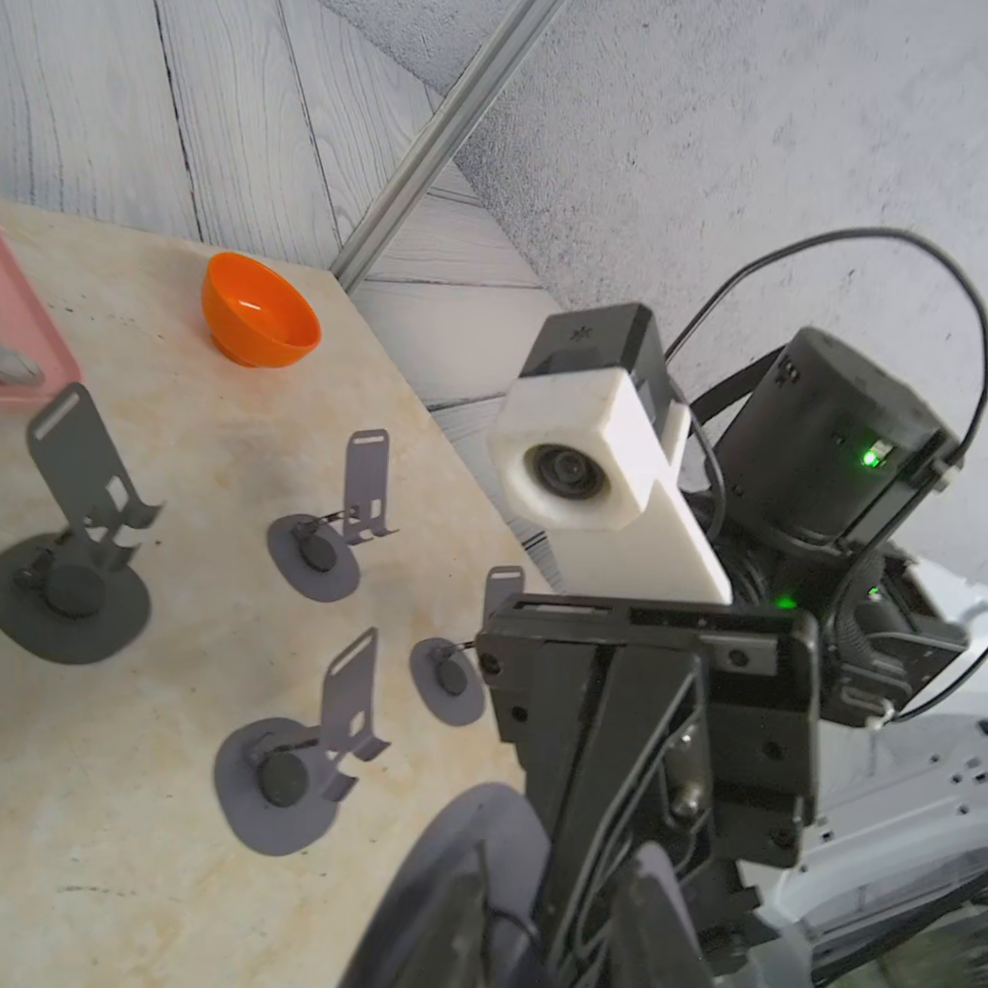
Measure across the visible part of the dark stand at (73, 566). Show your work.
True size ≈ 12.0 cm
Edge pixels: (46, 658), (112, 442)
Size in pixels = √((112 - 46)² + (658 - 442)²) = 226 px
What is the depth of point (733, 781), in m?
0.191
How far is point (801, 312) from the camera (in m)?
0.686
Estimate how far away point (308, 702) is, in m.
0.474
